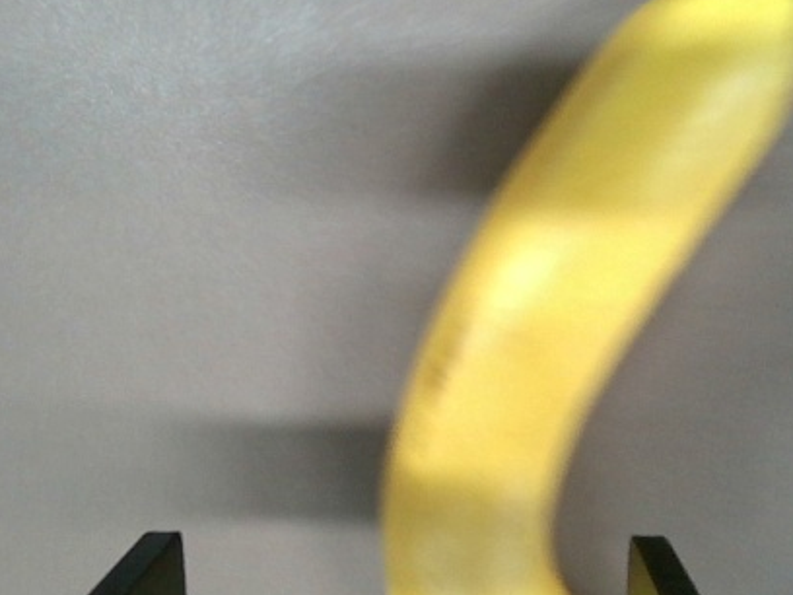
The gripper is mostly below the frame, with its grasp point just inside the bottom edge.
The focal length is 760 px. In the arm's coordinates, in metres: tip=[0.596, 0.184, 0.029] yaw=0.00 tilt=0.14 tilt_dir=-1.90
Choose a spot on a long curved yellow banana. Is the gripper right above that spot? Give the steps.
Long curved yellow banana: pixel (665, 123)
Going straight down, the gripper lands at: (406, 575)
Error right in the picture ≈ 0.052 m
Error up in the picture ≈ 0.096 m
Picture right, in the arm's axes = (cos(yaw), sin(yaw)) = (cos(0.00), sin(0.00)) = (1.000, 0.000)
Picture up, in the arm's axes = (-sin(yaw), cos(yaw)) = (0.000, 1.000)
Move = error right × picture right + error up × picture up = 0.052 × (1.000, 0.000) + 0.096 × (0.000, 1.000) = (0.052, 0.096) m
New position = tip + move = (0.596, 0.184) + (0.052, 0.096) = (0.648, 0.280) m
Length of the move = √(0.052² + 0.096²) = 0.109 m
Lined up (within 0.02 m)? 0.109 ≥ 0.02, so no
